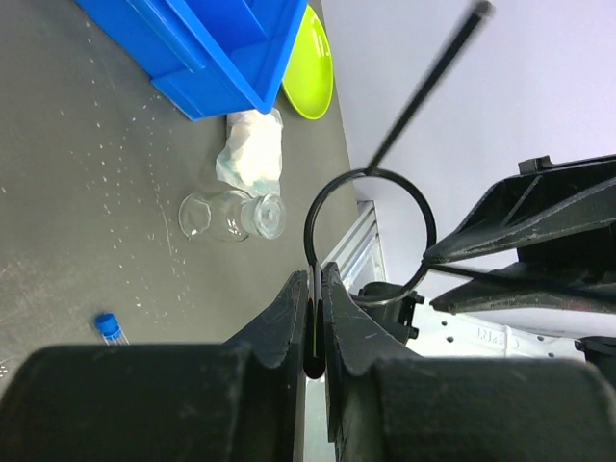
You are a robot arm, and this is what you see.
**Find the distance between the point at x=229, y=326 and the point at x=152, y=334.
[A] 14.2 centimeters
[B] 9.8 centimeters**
[B] 9.8 centimeters

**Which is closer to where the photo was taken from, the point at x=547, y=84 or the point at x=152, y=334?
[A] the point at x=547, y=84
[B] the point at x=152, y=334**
[B] the point at x=152, y=334

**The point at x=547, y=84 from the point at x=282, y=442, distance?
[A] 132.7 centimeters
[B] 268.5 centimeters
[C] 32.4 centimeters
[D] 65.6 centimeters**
[D] 65.6 centimeters

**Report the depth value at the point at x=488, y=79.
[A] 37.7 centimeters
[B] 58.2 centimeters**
[B] 58.2 centimeters

